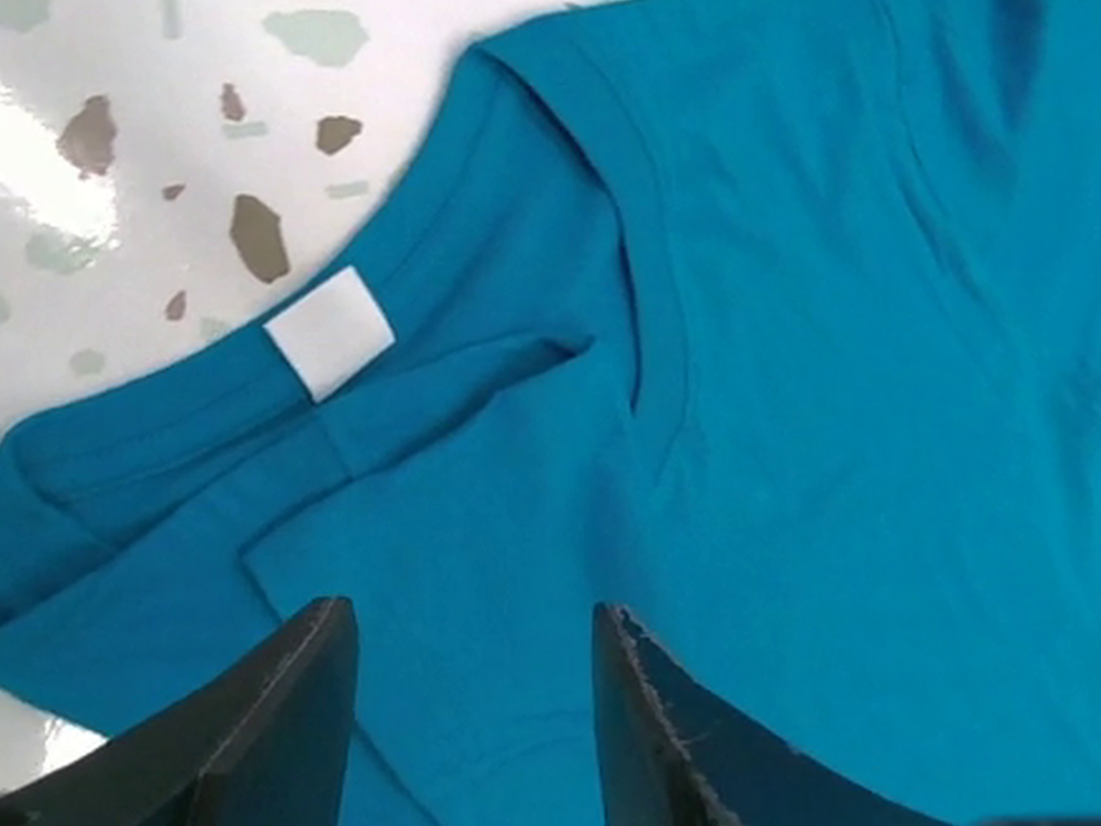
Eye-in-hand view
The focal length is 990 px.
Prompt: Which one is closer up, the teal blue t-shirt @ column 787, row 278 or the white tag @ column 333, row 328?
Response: the white tag

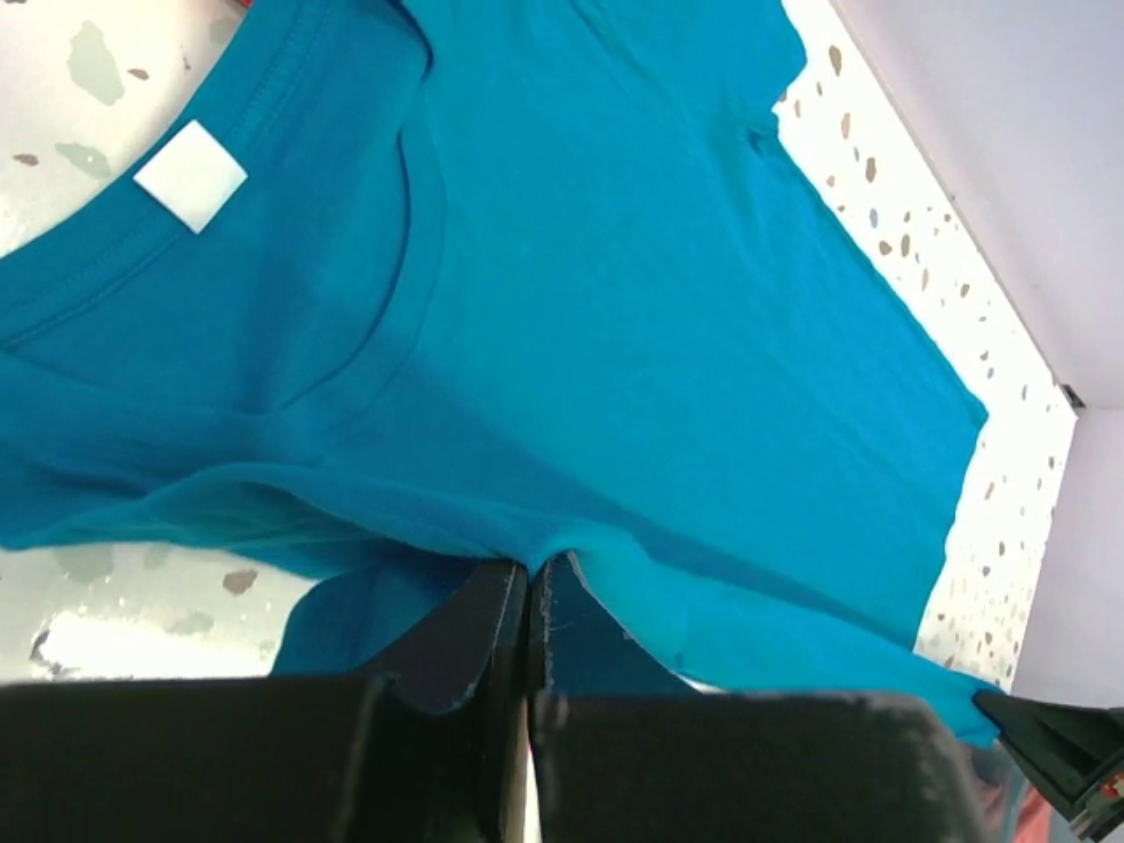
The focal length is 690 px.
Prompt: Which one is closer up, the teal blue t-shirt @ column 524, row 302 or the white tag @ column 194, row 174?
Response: the white tag

